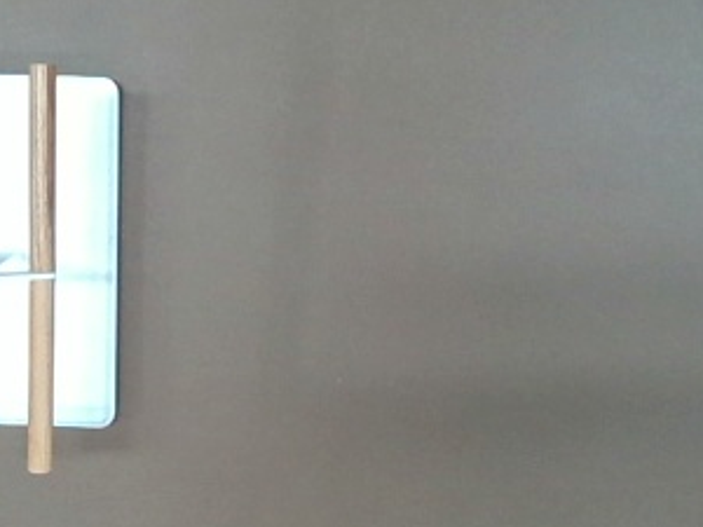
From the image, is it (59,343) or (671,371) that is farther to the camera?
(671,371)

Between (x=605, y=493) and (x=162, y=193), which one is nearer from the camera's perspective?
(x=162, y=193)

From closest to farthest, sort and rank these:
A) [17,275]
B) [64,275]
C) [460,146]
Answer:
1. [17,275]
2. [64,275]
3. [460,146]

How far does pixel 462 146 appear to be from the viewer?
0.629 m

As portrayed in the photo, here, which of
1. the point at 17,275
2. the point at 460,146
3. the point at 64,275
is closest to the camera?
the point at 17,275

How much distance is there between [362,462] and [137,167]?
0.843 feet

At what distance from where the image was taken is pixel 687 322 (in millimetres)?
658

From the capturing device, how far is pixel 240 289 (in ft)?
2.029

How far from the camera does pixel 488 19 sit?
62.4 cm

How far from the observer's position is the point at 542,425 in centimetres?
65.2

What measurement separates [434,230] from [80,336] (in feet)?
0.821

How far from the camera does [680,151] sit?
0.647 m

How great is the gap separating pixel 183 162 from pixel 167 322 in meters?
0.109

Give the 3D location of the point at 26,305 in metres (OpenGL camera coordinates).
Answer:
(-0.196, -0.026, -0.530)

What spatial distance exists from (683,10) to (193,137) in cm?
33.8

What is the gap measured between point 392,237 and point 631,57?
20.0cm

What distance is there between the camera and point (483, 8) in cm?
62.3

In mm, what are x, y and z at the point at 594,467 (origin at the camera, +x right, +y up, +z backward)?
(169, -144, -659)

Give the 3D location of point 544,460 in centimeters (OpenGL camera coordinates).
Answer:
(13.4, -13.9, -65.4)

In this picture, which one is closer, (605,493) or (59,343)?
(59,343)

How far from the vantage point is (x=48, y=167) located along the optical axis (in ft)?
1.646

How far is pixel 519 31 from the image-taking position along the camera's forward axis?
0.627 meters

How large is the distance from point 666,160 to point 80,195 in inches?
15.58
